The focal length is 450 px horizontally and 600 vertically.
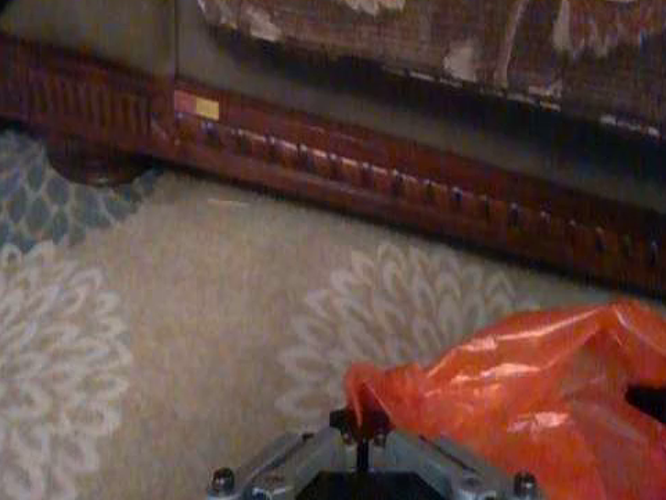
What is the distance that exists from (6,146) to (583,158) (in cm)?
82.1

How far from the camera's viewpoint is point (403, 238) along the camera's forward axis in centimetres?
73.3

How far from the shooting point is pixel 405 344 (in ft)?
2.005

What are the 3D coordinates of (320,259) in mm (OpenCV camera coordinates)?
(-18, 11, 671)

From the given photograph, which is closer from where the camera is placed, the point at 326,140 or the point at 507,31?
the point at 507,31

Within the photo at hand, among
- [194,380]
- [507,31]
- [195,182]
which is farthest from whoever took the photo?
[195,182]

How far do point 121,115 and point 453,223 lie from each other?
448 millimetres

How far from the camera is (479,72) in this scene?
1.436 feet

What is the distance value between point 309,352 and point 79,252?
0.320 m

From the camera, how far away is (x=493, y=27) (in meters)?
0.412

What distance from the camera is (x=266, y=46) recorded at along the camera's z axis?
1.750 feet

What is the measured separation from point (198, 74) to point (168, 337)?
0.245m

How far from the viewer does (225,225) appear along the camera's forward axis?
2.215ft

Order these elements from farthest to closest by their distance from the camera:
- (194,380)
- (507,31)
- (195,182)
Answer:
(195,182) → (194,380) → (507,31)

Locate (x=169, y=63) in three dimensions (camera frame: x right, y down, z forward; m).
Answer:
(-0.197, -0.169, 0.550)

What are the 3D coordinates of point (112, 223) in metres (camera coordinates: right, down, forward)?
(-0.310, -0.027, 0.636)

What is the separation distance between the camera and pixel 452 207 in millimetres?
603

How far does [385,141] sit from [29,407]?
1.512 feet

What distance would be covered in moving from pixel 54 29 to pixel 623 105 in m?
0.629

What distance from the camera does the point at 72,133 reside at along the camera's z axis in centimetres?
59.4

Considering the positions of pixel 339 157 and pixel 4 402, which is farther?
pixel 339 157

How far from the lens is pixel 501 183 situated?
590mm
